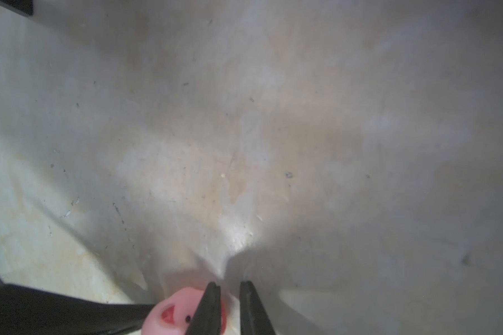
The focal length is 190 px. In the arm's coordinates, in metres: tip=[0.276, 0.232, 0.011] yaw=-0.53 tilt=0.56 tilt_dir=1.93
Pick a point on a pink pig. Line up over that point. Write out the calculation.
Pink pig: at (168, 320)
Going straight down, the gripper lands at: (241, 283)
Gap right in the picture ≈ -0.030 m
Gap up in the picture ≈ -0.014 m
Picture right, in the arm's axes = (cos(yaw), sin(yaw)) = (cos(-0.53), sin(-0.53)) = (0.863, -0.506)
Picture up, in the arm's axes = (-sin(yaw), cos(yaw)) = (0.506, 0.863)
Move = gap right × picture right + gap up × picture up = -0.030 × (0.863, -0.506) + (-0.014) × (0.506, 0.863) = (-0.033, 0.003) m
Target = tip + move = (0.276, 0.232) + (-0.033, 0.003) = (0.243, 0.235) m
Distance to move = √((-0.033)² + 0.003²) = 0.033 m
Lined up already (within 0.02 m)? 0.033 ≥ 0.02, so no
